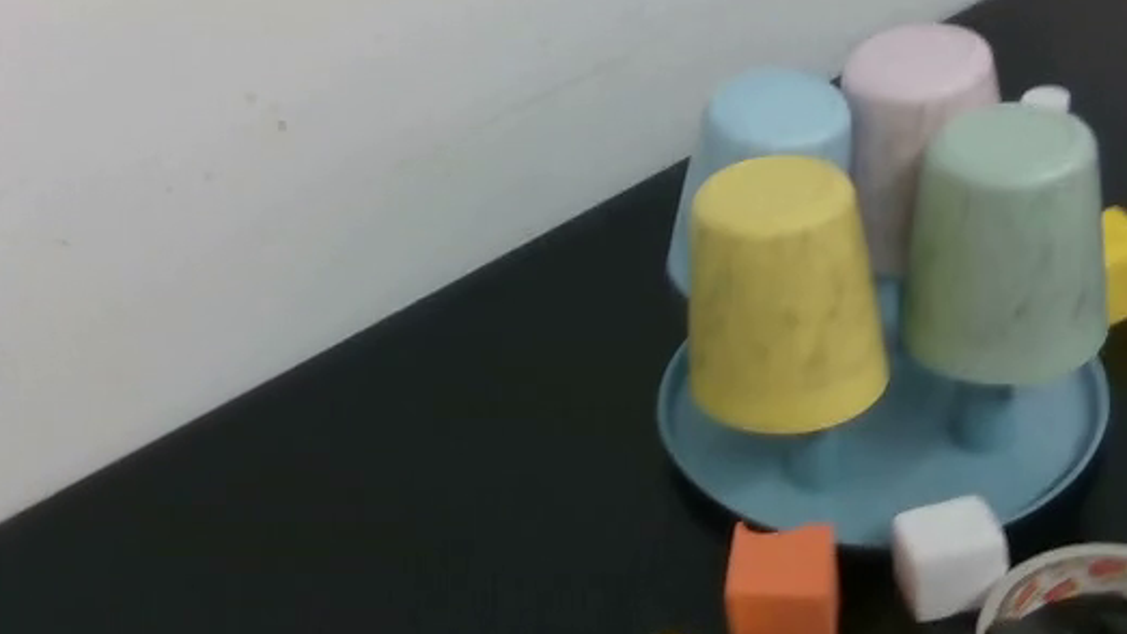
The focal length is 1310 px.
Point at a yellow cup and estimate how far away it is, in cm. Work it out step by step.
Location: (789, 356)
Endpoints: (787, 158), (787, 432)
Apparent size = 432 - 158 = 274 px
Physical size ≈ 10.6 cm
Distance from the camera = focal length * physical size / apparent size = 1310 * 10.6 / 274 = 50.7 cm
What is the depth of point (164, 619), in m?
0.571
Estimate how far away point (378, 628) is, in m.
0.550
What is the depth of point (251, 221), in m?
0.676
